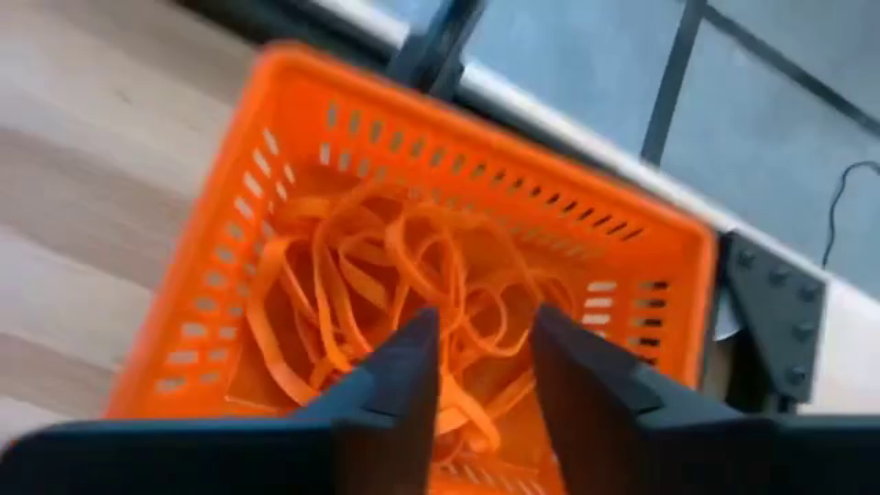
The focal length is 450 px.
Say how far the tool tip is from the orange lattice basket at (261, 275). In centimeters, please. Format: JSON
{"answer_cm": 7.8}

